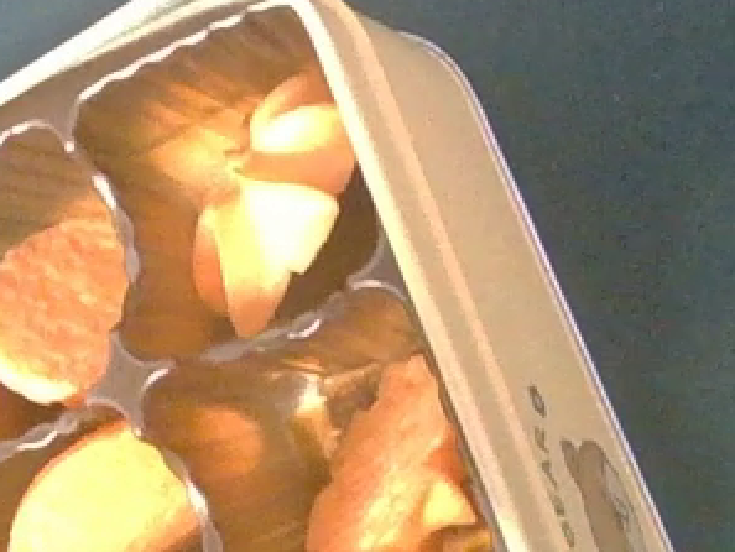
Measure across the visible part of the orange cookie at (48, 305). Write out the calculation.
Real size: about 3.0 cm
Edges: (22, 395), (75, 216)
Apparent size = sqrt((75 - 22)^2 + (395 - 216)^2) = 187 px
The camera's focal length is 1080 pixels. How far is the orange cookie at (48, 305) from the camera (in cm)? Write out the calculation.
Depth = focal length * real size / apparent size = 1080 * 3.0 / 187 = 17.3 cm
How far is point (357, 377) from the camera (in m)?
0.17
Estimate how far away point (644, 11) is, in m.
0.17
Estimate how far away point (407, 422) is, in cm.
15.5
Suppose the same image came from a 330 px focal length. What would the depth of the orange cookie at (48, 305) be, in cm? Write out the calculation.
Depth = focal length * real size / apparent size = 330 * 3.0 / 187 = 5.3 cm
